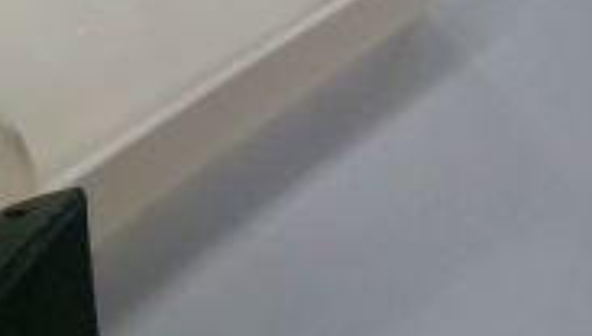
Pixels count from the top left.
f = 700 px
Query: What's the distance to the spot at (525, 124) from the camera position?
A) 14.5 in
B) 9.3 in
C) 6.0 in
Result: B
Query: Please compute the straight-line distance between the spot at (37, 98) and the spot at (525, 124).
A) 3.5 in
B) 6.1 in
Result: B
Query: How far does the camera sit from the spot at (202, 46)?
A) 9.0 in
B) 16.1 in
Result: A
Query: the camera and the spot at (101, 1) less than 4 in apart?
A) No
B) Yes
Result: A
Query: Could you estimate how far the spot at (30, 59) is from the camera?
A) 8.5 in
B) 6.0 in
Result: A
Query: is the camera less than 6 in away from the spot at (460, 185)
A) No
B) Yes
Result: A
